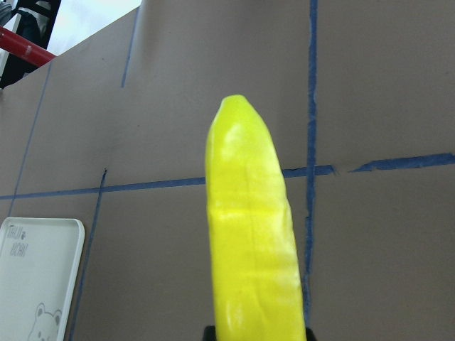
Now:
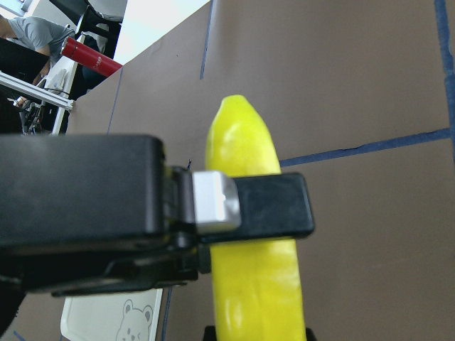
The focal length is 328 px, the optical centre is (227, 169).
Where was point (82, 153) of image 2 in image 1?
moved
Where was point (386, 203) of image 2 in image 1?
hidden
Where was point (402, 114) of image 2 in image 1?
hidden
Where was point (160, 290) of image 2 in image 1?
[70, 296]
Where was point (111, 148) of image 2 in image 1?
moved
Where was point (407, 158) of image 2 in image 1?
hidden
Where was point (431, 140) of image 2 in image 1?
[293, 176]
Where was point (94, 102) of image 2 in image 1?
[21, 94]
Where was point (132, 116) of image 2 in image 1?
[57, 116]
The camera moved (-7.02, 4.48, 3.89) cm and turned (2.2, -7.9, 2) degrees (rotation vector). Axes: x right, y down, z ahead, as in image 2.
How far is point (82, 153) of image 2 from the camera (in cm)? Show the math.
Match in image 1: it moved, so can't triangulate
Depth by eye ≈ 8.2 cm
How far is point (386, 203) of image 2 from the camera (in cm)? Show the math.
Match in image 1: hidden, so can't triangulate
Depth by eye ≈ 32.0 cm
